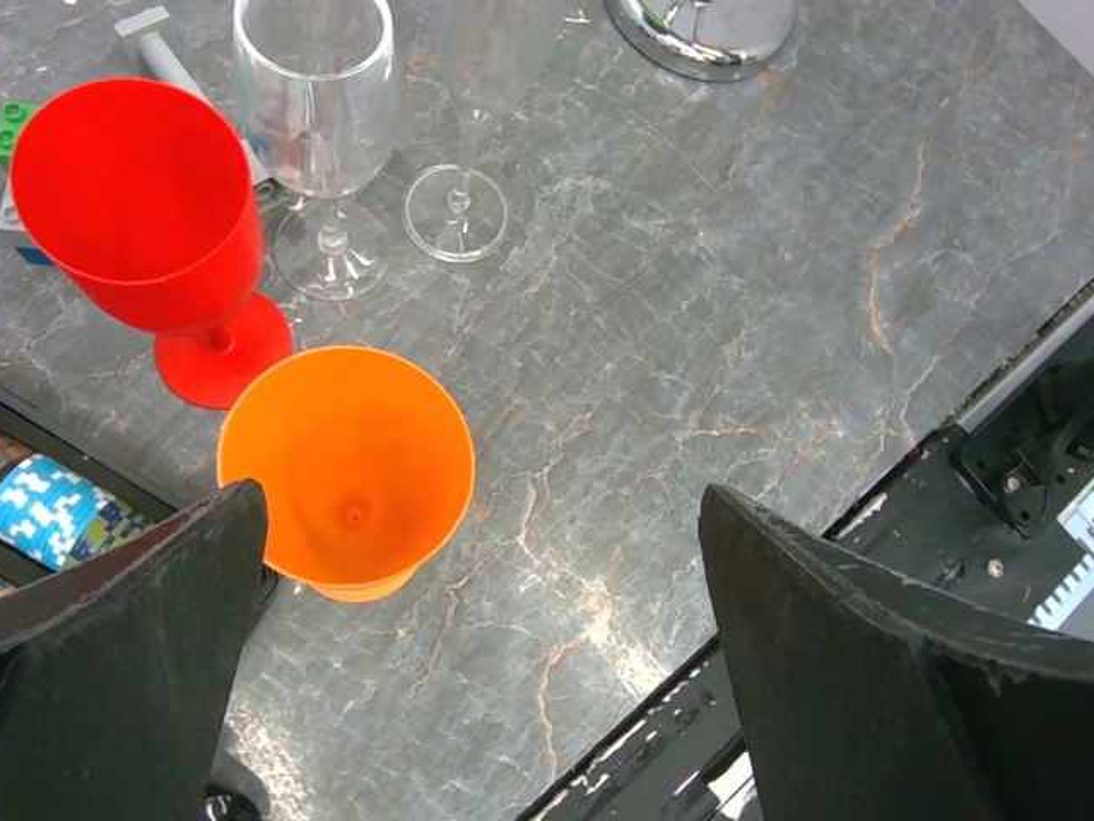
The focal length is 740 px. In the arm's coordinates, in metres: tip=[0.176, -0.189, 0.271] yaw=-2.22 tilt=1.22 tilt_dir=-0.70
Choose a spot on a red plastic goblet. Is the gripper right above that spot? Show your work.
Red plastic goblet: pixel (129, 163)
Spot straight below the gripper: (419, 605)
Gap right in the image: about -0.130 m
Gap up in the image: about 0.163 m
Image right, in the arm's axes = (cos(yaw), sin(yaw)) = (cos(-2.22), sin(-2.22)) = (-0.605, -0.797)
Image up, in the arm's axes = (-sin(yaw), cos(yaw)) = (0.797, -0.605)
Move = gap right * image right + gap up * image up = -0.130 * (-0.605, -0.797) + 0.163 * (0.797, -0.605) = (0.209, 0.005) m
Goal = tip + move = (0.176, -0.189) + (0.209, 0.005) = (0.385, -0.184) m
Distance to move = sqrt(0.209^2 + 0.005^2) = 0.209 m
Lined up (within 0.02 m)? 0.209 >= 0.02, so no
